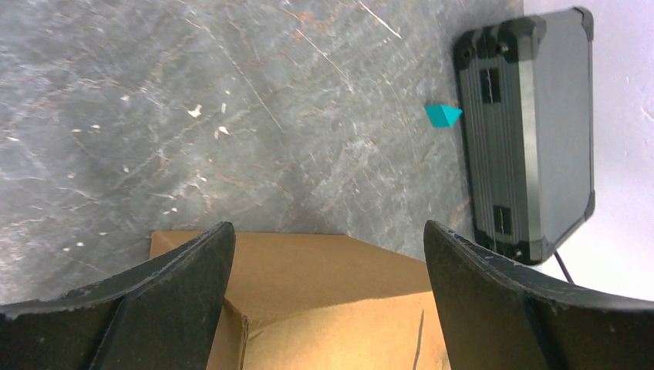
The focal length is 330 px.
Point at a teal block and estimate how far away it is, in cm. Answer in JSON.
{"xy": [443, 115], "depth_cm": 41.5}
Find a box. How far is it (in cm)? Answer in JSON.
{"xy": [330, 306], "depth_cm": 15.0}
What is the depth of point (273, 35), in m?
0.288
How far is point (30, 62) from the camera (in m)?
0.194
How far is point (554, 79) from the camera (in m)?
0.425
